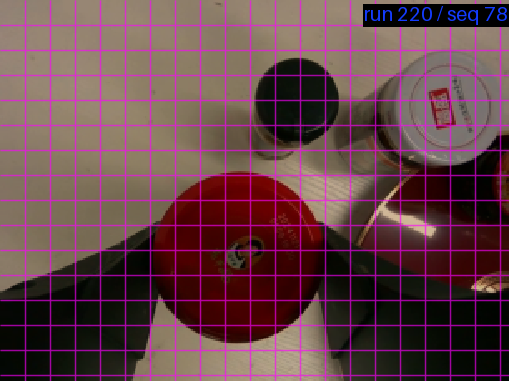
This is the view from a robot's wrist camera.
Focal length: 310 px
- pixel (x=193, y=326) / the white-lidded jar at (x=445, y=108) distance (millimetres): 163
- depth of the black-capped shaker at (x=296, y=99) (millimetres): 147
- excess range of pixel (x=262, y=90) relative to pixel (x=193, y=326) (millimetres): 32
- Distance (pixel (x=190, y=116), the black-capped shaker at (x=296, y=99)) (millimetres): 124
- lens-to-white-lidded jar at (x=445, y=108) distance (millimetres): 161
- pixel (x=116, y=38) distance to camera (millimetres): 245
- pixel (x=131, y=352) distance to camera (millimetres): 105
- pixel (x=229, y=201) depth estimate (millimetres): 115
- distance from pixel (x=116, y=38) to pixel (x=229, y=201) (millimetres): 207
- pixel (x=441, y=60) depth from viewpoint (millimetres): 160
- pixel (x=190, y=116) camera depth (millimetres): 248
